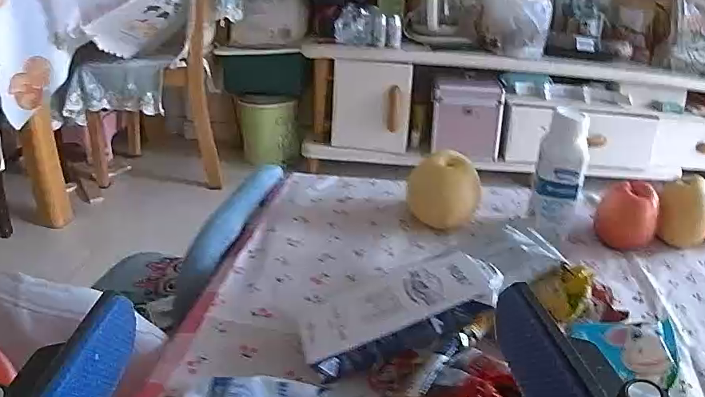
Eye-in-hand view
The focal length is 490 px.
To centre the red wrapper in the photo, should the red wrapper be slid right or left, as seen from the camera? Left
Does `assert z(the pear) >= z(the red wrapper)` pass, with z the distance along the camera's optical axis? Yes
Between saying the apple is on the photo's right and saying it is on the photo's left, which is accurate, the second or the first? The first
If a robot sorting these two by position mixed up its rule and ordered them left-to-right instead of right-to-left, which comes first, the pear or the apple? The pear
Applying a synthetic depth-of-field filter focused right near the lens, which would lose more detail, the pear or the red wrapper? The pear
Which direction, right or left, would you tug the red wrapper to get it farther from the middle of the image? Right
